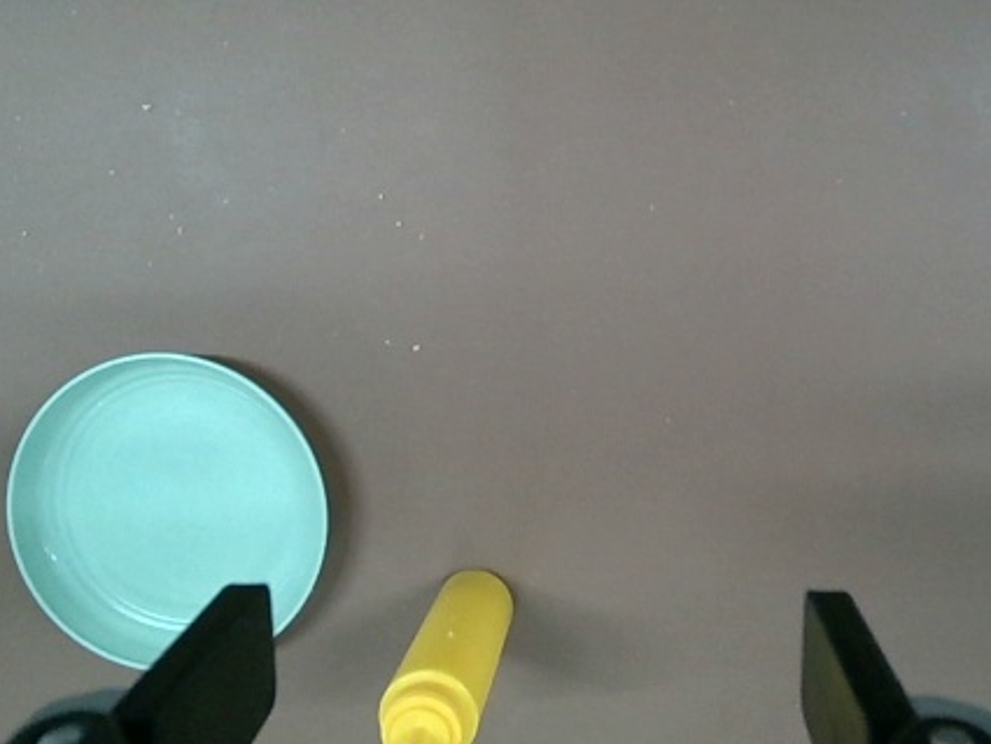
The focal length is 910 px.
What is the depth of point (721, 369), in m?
0.55
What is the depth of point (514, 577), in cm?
56.5
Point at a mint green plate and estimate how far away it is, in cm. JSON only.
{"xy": [164, 488], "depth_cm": 56.4}
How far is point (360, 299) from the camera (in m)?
0.56
